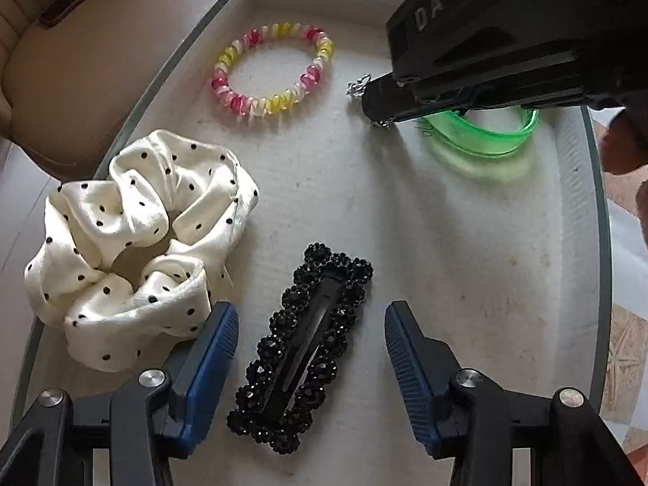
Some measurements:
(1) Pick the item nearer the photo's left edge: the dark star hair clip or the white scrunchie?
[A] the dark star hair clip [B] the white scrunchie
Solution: [B]
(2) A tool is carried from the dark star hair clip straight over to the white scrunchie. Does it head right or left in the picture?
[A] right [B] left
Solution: [B]
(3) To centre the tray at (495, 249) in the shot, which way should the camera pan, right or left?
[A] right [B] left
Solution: [A]
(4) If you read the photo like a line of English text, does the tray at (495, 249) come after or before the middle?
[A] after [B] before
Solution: [A]
